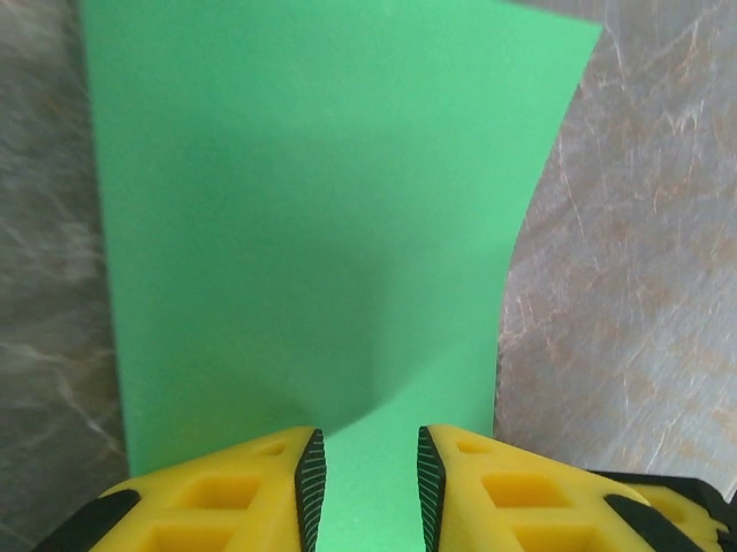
How far apart are point column 681, row 313 and point column 248, row 342 in real space, point to point? (in centimeters)
22.7 cm.
Find which of point column 413, row 135 and point column 80, row 375 lies farther from the camera.
Point column 413, row 135.
From the camera's viewpoint, is point column 681, row 313 closer in than point column 191, row 169? Yes or no?
No.
how far away is point column 96, row 439 from the camera in this shot
(in centimeters)
6.7 cm.
distance from point column 413, row 135 to point column 191, row 169? (in centimeters)
4.4 cm.
Is point column 248, row 342 at less than 4 cm from the camera? Yes or no?
No.
Find the depth of point column 210, row 36. (in centimeters)
6.4 cm.
